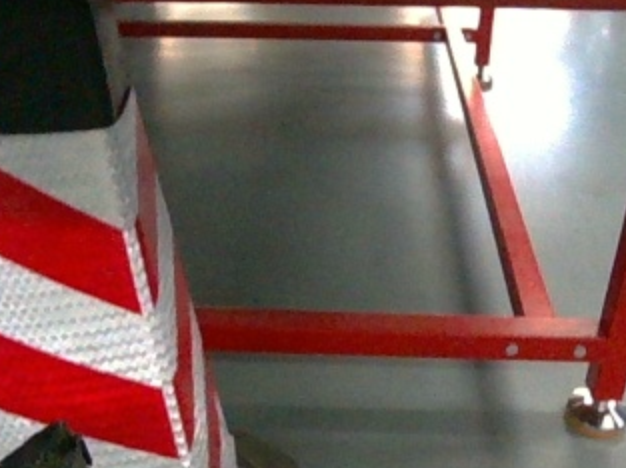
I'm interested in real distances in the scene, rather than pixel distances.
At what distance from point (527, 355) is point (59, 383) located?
0.570 metres

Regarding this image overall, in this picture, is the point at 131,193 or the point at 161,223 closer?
the point at 131,193

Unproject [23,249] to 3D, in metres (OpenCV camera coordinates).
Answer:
(-0.199, 0.011, 0.555)

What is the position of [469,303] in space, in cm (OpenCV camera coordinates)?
(24.5, 10.9, 124.9)

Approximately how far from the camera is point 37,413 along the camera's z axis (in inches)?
23.68

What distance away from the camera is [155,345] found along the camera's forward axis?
0.594 m

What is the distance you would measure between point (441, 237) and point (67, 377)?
0.945 metres

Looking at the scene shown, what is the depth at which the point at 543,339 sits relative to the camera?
3.089 ft

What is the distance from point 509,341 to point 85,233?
0.564 meters

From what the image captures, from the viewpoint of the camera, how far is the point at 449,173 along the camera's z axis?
1.683 meters

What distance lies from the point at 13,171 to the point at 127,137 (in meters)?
0.080

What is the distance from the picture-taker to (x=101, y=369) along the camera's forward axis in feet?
1.951

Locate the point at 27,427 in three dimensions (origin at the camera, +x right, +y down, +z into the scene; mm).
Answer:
(-217, 147, 606)

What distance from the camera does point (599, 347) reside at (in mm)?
944

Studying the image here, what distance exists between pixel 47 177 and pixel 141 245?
0.078 metres

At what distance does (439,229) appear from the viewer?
1.470 m

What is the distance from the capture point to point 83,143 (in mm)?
537

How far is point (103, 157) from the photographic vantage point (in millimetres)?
543

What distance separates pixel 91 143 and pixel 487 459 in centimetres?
64.9
